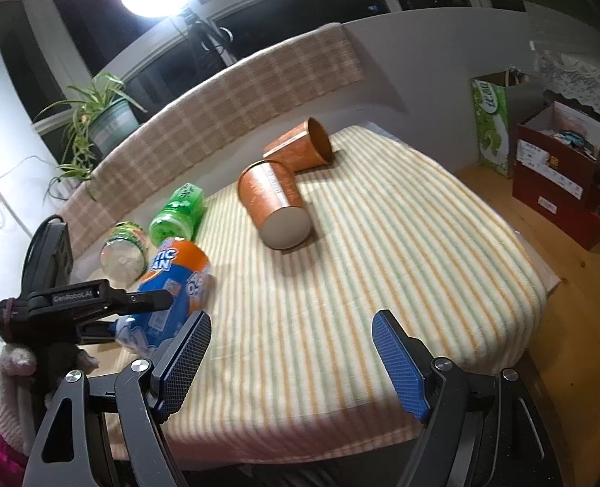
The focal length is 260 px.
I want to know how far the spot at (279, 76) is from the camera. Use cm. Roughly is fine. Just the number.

37

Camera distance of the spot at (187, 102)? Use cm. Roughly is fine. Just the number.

36

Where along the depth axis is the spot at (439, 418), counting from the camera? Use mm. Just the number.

48

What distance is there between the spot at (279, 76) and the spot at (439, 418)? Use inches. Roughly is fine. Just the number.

18

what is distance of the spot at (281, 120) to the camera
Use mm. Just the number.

419

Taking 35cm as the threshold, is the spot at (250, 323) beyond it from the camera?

No

